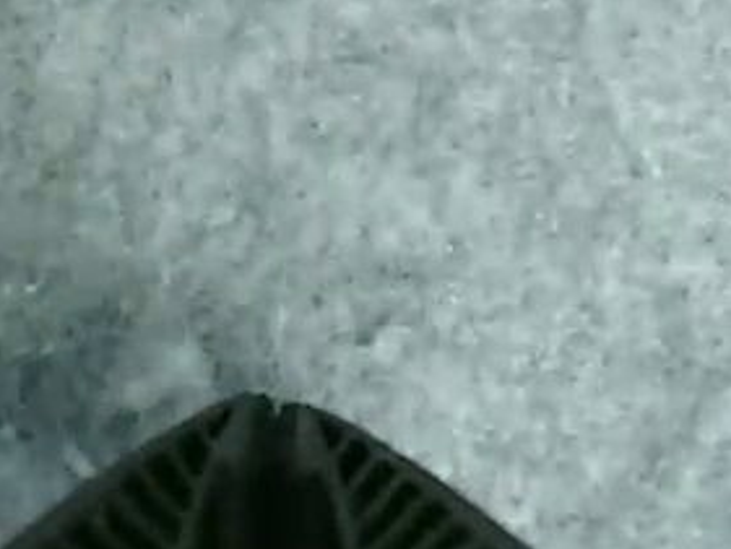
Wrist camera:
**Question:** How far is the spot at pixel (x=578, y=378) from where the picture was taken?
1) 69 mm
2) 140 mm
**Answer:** 2

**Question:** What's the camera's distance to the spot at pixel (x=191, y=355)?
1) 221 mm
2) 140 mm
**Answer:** 2

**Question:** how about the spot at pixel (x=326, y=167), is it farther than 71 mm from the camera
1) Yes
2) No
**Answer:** 1

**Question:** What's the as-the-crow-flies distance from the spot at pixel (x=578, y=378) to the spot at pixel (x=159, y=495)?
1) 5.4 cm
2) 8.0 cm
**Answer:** 1

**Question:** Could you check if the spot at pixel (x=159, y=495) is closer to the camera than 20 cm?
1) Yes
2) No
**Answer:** 1

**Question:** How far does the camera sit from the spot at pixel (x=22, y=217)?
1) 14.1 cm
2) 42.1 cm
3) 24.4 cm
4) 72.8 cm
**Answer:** 1

